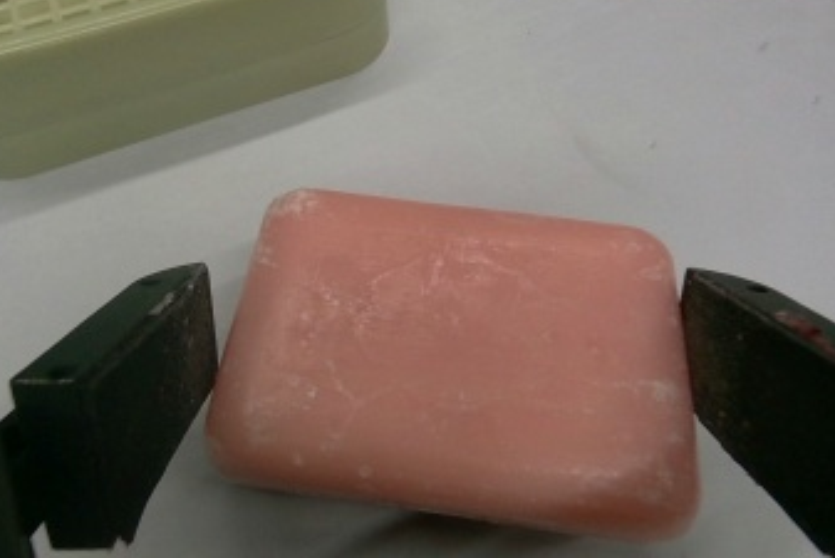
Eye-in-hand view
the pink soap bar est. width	4.5 centimetres
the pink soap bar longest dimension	6.7 centimetres
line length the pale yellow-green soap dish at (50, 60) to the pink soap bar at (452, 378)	10.9 centimetres
